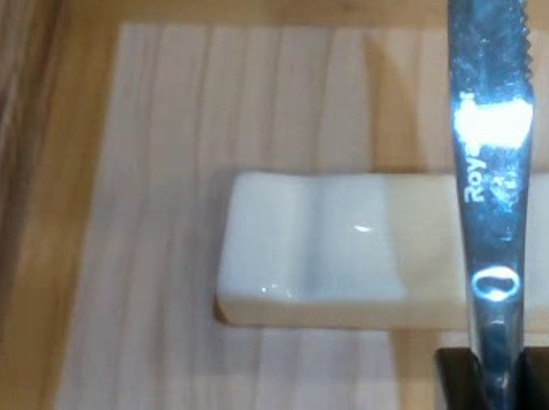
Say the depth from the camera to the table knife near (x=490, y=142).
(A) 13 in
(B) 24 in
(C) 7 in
C
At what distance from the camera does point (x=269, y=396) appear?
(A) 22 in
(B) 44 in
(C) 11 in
C
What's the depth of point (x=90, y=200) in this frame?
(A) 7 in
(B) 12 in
B
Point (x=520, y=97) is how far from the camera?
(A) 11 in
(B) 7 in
B
